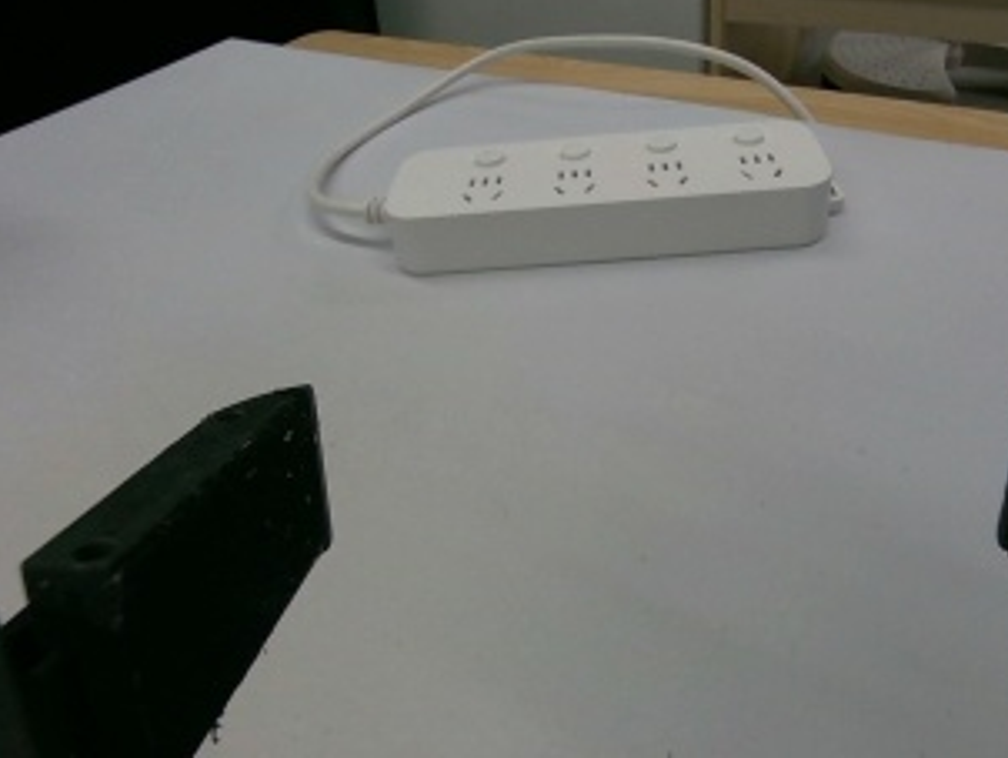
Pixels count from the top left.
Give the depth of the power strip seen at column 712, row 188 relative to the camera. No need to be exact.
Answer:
around 31 centimetres
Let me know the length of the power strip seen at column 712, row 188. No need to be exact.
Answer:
around 20 centimetres
